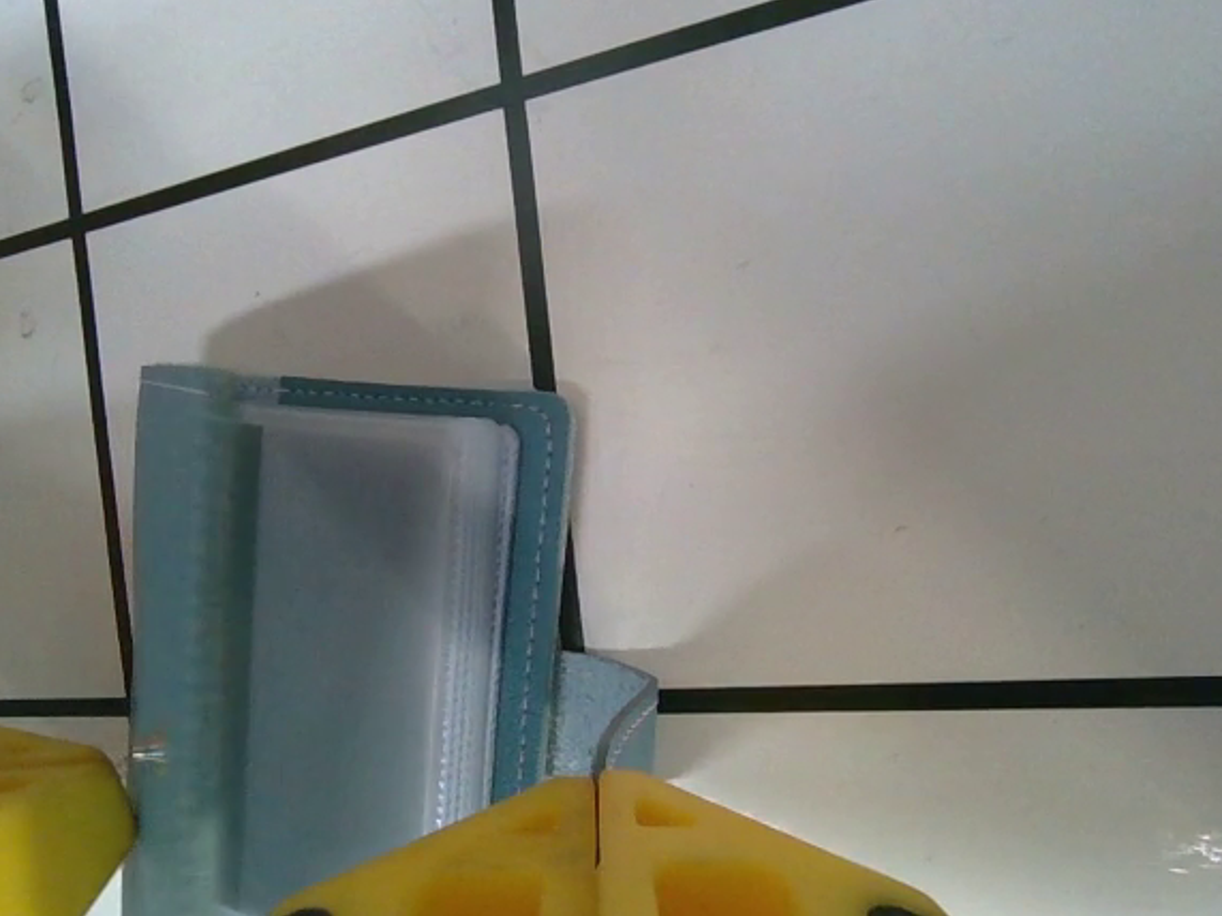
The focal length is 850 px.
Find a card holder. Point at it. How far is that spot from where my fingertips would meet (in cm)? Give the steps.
Where the fingertips would meet: at (595, 826), depth ≈ 9.3 cm
Card holder: at (356, 677), depth ≈ 13.3 cm
Ahead = object depth - fingertip depth = 13.3 - 9.3 = 4.0 cm
Right of the fingertips ≈ -3.7 cm
Down from the fingertips ≈ -0.9 cm
Total distance = √(ahead² + right² + down²) = √(4.0² + (-3.7)² + (-0.9)²) = 5.5 cm
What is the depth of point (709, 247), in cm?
12.7
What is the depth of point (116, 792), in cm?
13.4
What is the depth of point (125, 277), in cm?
16.9
